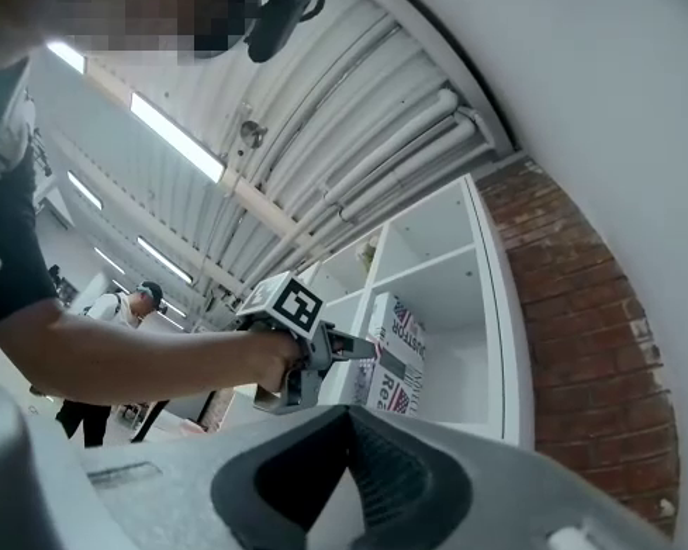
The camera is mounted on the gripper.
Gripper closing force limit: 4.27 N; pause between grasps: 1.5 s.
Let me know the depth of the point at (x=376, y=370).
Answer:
I'd estimate 354 mm.
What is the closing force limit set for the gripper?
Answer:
4.27 N
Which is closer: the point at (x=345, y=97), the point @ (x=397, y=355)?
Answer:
The point @ (x=397, y=355) is the nearer one.
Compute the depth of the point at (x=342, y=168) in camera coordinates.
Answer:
It's roughly 1677 mm from the lens.
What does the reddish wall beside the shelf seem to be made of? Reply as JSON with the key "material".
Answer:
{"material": "brick"}
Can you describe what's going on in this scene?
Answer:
A person is reaching toward a white cubby shelf with a hand-held gripper that has a black-and-white square marker on it, near some printed white packages. Another person in a dark cap stands in the background. The room has a white ceiling with pipes and long light fixtures.
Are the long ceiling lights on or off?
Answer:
The long ceiling lights are on.
